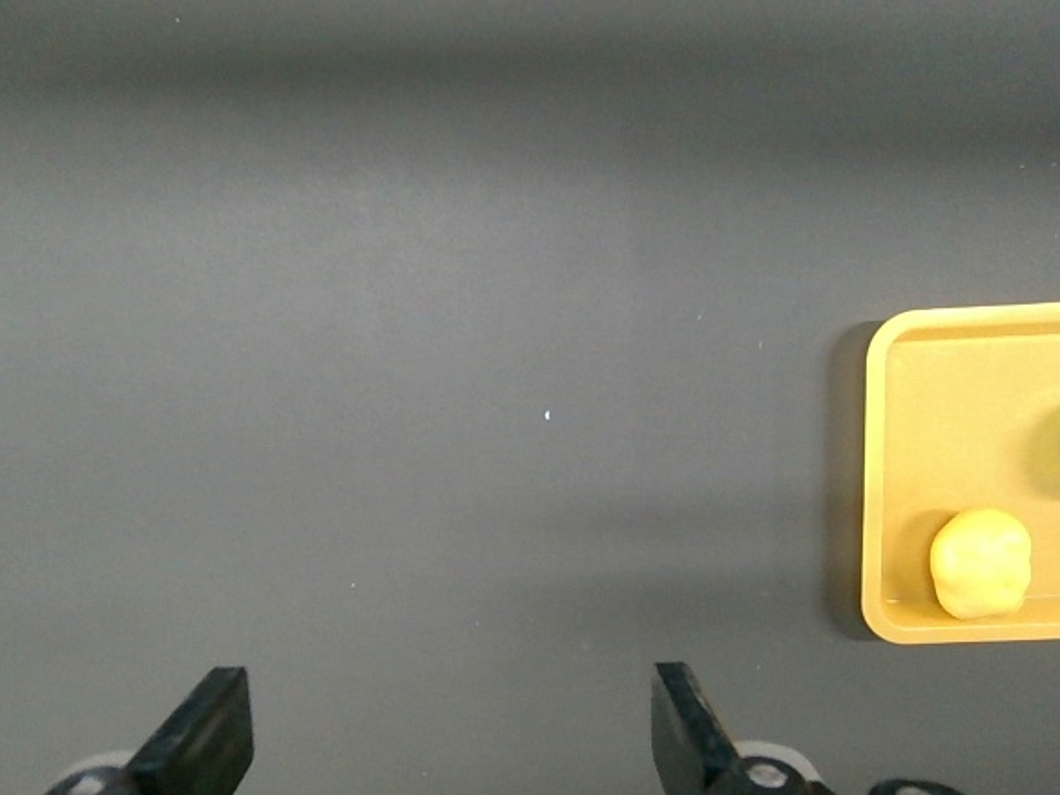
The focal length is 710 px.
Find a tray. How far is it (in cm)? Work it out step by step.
Position in the image: (969, 383)
Endpoints: (968, 309), (968, 640)
Apparent size = 640 - 309 = 331 px
True size ≈ 26.2 cm
Depth = focal length × true size / apparent size = 710 × 26.2 / 331 = 56.2 cm
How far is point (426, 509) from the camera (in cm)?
58.9
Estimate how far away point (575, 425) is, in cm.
57.4
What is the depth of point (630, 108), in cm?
53.9
